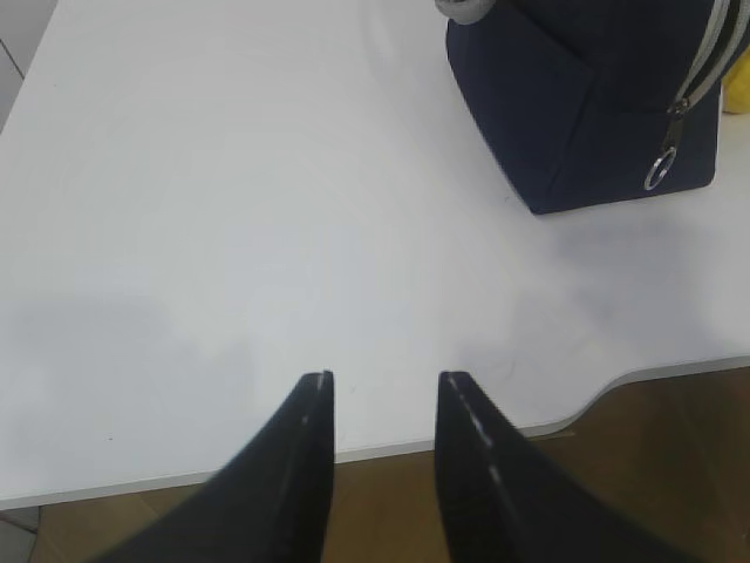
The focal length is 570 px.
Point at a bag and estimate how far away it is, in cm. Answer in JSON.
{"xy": [586, 106], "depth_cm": 34.2}
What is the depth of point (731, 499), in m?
0.95
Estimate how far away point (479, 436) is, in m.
0.09
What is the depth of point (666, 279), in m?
0.39
